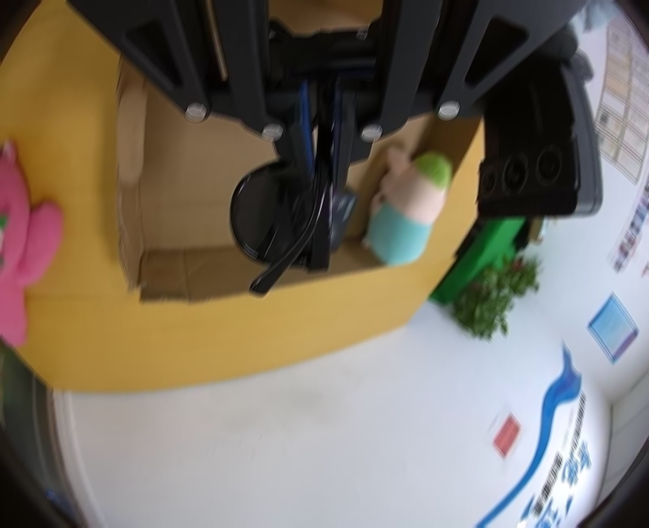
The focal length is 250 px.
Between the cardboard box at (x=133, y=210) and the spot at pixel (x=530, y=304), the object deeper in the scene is the spot at pixel (x=530, y=304).
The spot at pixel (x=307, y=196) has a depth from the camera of 5.0 inches.
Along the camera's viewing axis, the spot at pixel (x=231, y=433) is 18.7 inches out.
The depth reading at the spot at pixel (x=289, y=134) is 3.2 inches.
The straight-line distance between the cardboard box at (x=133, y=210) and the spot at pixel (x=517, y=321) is 83.4 inches.
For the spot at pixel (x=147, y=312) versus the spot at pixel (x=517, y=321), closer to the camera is the spot at pixel (x=147, y=312).
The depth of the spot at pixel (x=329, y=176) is 4.6 inches.
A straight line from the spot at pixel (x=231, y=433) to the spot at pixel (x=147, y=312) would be 15.8 inches long.
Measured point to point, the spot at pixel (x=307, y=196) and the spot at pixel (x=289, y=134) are 1.9 inches apart.
